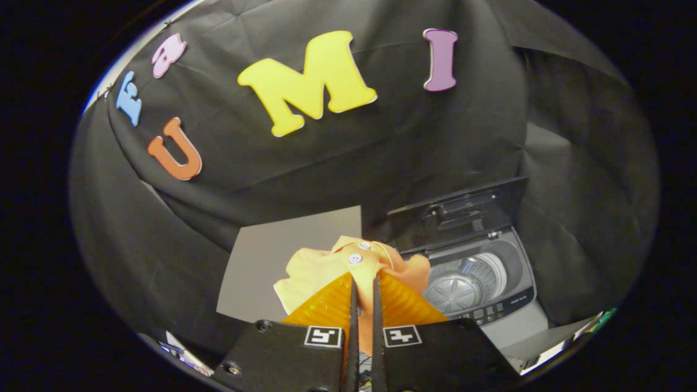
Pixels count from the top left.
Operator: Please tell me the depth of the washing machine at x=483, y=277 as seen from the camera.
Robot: 46.4 centimetres
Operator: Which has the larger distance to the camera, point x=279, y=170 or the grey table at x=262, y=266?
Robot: Point x=279, y=170
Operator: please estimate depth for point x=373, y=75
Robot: 46.4 centimetres
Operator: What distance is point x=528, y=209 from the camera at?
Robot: 59.9 centimetres
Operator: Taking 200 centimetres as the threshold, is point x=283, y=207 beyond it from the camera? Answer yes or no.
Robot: No
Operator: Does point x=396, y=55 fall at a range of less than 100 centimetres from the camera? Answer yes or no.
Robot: Yes
